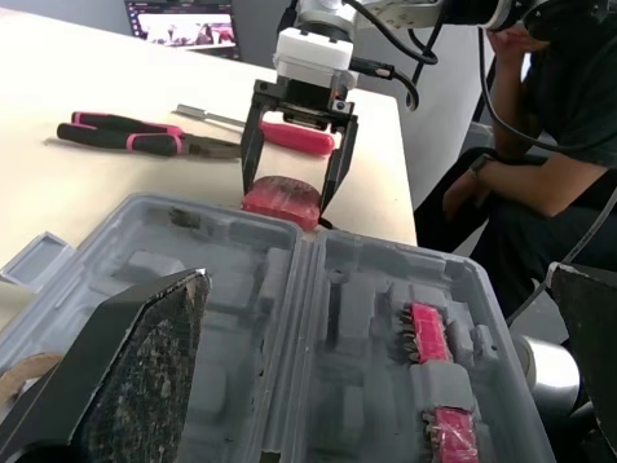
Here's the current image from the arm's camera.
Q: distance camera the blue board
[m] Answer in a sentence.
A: No blue board in view, so I can't say.
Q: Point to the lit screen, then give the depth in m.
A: [181, 25], 0.949 m
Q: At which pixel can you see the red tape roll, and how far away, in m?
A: I don't see any red tape roll in this image.
